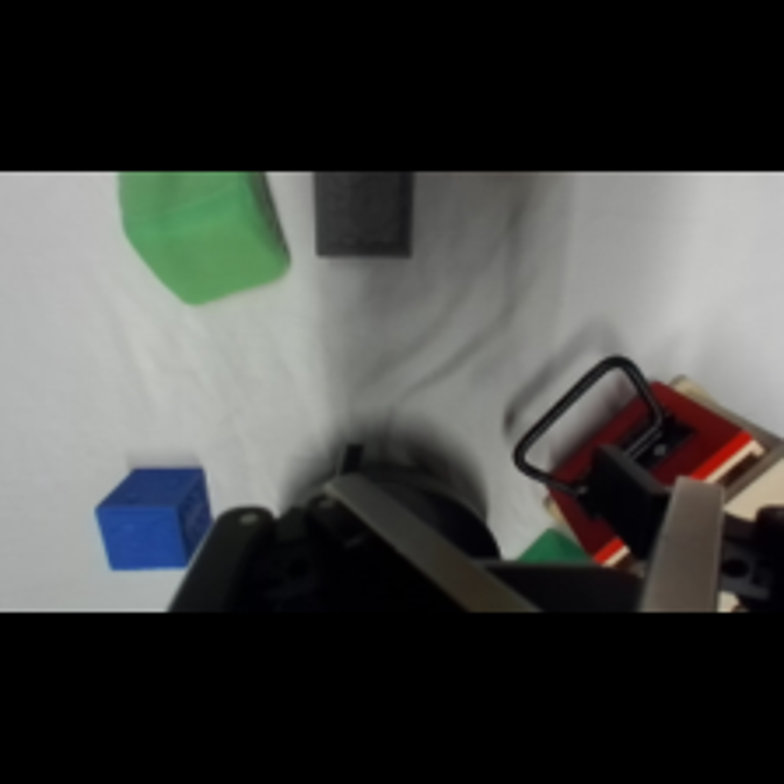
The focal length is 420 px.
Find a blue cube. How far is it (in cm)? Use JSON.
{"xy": [155, 519], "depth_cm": 30.1}
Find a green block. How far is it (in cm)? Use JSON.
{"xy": [204, 229], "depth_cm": 24.4}
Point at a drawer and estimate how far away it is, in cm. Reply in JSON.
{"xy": [673, 463], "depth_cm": 27.1}
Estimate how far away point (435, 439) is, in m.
0.345
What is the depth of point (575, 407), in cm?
33.6
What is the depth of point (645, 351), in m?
0.323
